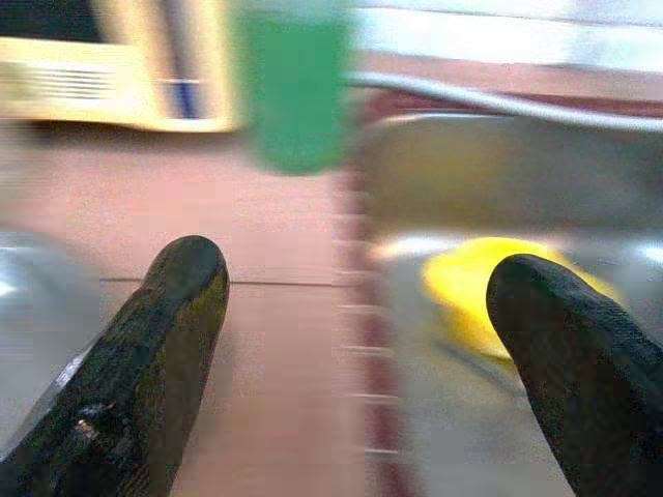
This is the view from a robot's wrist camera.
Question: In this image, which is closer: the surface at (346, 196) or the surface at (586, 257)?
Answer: The surface at (346, 196)

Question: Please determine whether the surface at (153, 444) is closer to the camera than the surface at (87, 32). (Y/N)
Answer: Y

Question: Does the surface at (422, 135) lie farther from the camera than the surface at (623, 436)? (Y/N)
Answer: Y

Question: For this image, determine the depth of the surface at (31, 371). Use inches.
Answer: 5.7in

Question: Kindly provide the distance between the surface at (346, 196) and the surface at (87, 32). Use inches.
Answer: 5.7in

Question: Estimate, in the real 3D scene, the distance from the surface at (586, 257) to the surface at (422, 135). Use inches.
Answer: 9.2in

